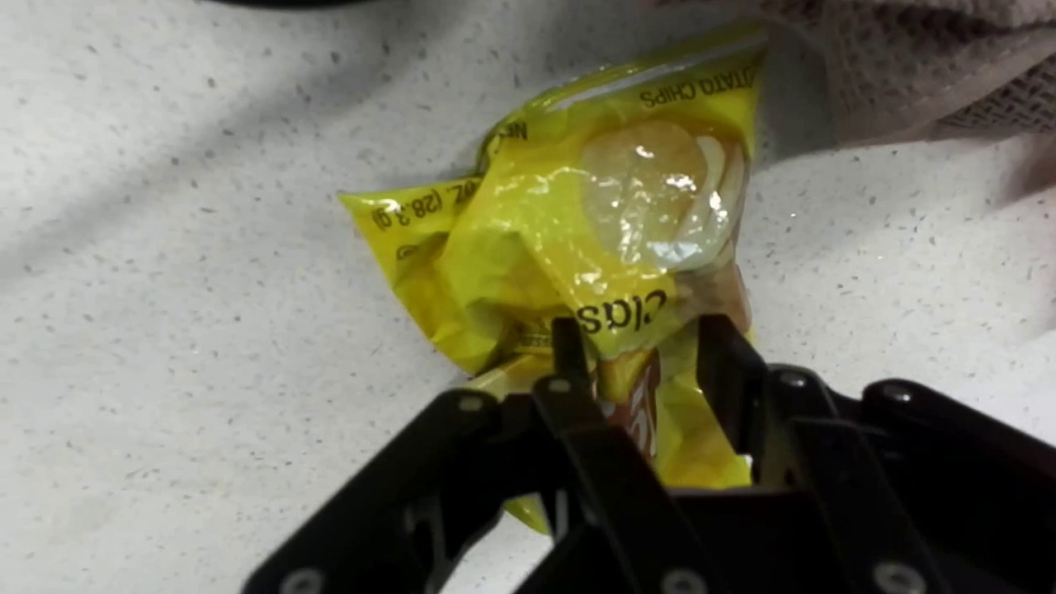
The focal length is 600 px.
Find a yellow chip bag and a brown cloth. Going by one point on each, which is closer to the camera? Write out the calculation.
Yellow chip bag: at (584, 229), depth ≈ 15.2 cm
Brown cloth: at (940, 64), depth ≈ 13.2 cm
Depths: 13.2 < 15.2
Closer: brown cloth
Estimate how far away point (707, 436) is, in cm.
19.0
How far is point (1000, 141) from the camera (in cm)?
18.8
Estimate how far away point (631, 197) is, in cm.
15.3
